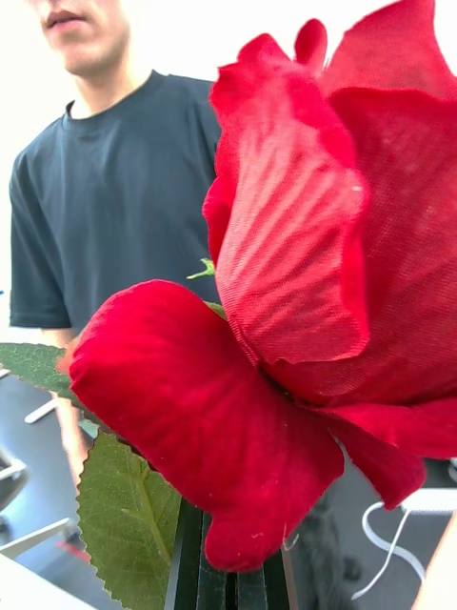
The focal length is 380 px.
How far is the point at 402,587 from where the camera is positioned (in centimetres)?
114.7

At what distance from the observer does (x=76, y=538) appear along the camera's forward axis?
5.048 ft

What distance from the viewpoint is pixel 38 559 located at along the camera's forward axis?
146.4 centimetres

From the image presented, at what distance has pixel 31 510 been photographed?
171.6 centimetres

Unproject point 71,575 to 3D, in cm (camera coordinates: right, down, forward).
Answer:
(-56.8, 100.5, 138.4)

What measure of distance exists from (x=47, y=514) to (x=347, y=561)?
1292mm

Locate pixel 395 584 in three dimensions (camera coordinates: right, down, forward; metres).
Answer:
(0.539, 0.873, 1.161)

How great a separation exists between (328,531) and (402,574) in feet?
0.86

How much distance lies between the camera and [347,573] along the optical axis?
1.22 m

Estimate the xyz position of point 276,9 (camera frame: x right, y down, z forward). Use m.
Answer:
(0.208, -1.172, 1.459)

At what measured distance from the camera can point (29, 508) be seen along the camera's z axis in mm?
1731

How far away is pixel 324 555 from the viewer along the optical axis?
4.238 ft

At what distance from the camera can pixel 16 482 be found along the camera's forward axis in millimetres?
1267

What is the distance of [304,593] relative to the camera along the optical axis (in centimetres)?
118.0
